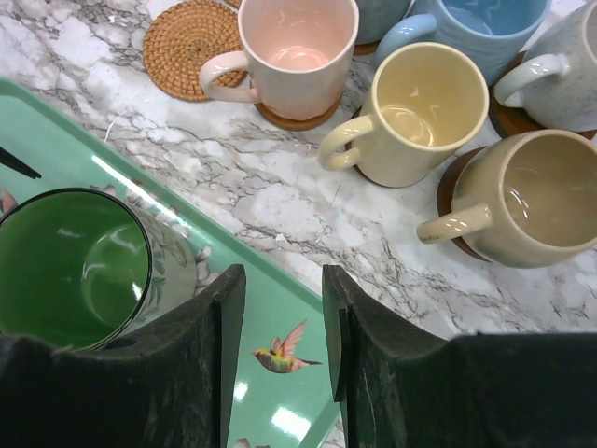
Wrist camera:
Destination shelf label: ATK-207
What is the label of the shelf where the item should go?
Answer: ATK-207
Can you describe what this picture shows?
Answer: A black two-fingered gripper is above a green tray with a hummingbird picture on it, next to a dark green-lined cup and several pastel mugs on a marble-patterned surface.
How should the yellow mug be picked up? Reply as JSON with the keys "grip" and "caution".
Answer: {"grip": "close the fingers gently on the handle or across the rim", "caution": "keep it upright and avoid knocking the mugs beside it"}
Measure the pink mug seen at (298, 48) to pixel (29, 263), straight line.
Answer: 0.268 m
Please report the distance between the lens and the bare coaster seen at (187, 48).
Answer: 0.358 m
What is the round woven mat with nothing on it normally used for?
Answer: Resting a cup or mug on
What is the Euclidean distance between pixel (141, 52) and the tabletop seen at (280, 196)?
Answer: 0.202 m
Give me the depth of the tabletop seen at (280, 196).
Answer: 0.342 m
